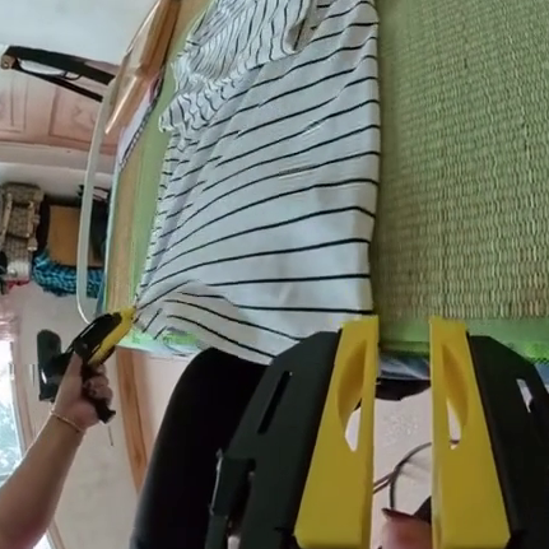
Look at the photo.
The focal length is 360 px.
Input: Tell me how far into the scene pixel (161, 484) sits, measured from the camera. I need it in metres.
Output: 0.389
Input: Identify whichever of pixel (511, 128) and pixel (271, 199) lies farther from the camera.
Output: pixel (271, 199)
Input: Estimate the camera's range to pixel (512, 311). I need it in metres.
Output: 0.152
